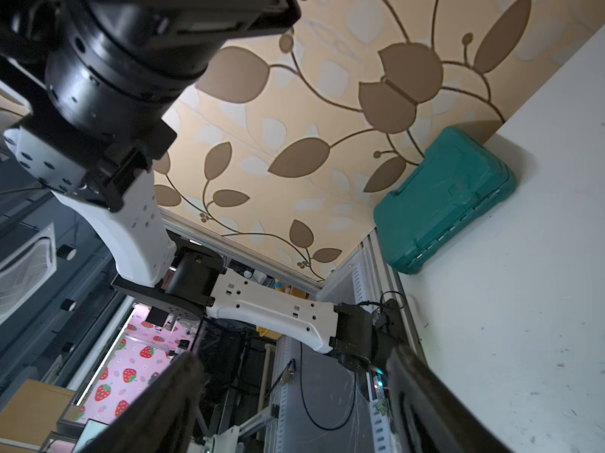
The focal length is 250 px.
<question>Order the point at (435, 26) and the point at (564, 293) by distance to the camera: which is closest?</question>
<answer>the point at (564, 293)</answer>
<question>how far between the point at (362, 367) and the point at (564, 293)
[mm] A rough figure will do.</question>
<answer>266 millimetres</answer>
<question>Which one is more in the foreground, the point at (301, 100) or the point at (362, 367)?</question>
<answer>the point at (362, 367)</answer>
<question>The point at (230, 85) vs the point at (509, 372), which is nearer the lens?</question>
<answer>the point at (509, 372)</answer>
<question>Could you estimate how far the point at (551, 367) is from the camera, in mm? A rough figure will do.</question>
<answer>291 millimetres</answer>
